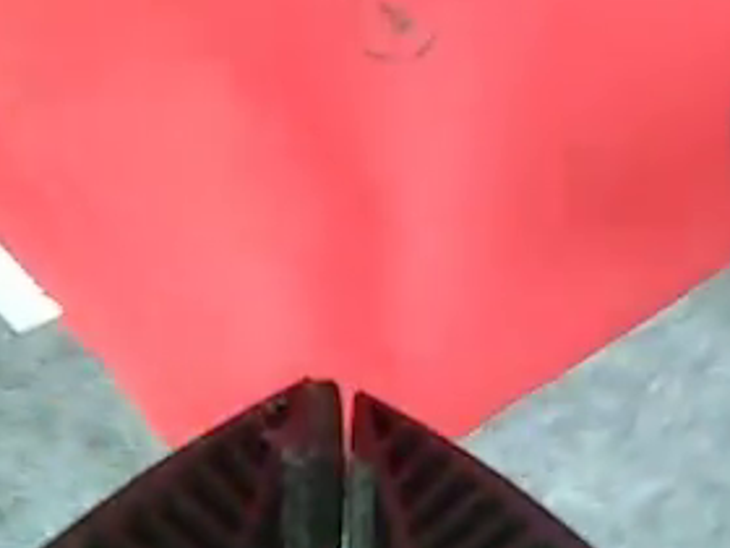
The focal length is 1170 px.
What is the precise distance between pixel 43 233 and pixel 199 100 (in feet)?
0.125

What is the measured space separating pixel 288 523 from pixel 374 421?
1.4 centimetres

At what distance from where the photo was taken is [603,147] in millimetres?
170

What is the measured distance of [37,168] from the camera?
0.181m

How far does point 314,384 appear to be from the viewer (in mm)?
133

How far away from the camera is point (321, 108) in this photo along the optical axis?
0.165 metres

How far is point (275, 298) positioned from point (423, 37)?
48 millimetres

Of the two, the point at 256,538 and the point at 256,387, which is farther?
the point at 256,387

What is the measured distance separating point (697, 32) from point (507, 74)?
0.089ft

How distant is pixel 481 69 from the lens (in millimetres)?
164

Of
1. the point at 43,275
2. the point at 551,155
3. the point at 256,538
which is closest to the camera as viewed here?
the point at 256,538

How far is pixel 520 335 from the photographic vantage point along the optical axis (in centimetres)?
18.9

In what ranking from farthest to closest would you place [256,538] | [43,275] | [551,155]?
[43,275] > [551,155] > [256,538]

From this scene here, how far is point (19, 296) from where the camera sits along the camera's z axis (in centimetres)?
19.5

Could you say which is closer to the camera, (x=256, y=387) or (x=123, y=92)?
(x=123, y=92)

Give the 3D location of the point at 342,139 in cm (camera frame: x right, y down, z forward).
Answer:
(-0.3, -1.9, 16.7)

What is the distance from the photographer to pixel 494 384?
0.639 ft

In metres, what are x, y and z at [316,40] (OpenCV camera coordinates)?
(-0.007, -0.033, 0.164)

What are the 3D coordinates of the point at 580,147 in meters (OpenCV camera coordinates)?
(0.031, -0.018, 0.169)

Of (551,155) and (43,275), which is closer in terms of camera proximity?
(551,155)

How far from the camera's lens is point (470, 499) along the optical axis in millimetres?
111

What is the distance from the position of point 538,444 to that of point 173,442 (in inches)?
2.50

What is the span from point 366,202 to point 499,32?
0.031m
